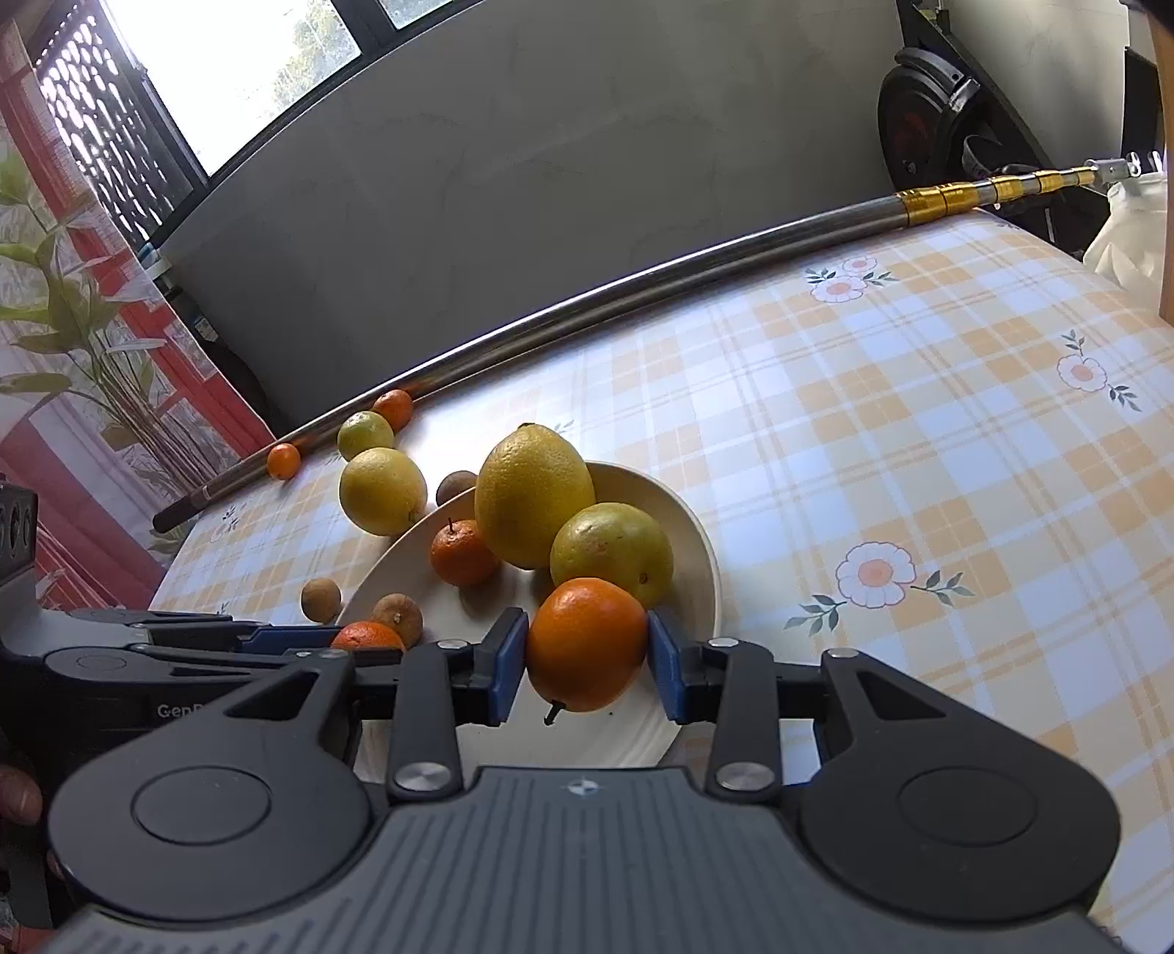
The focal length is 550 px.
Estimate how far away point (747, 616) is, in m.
0.199
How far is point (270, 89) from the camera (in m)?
1.108
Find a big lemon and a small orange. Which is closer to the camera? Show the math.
Big lemon: at (532, 481), depth ≈ 22.7 cm
Small orange: at (588, 634), depth ≈ 11.9 cm
Depths: 11.9 < 22.7
Answer: small orange
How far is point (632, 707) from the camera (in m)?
0.188
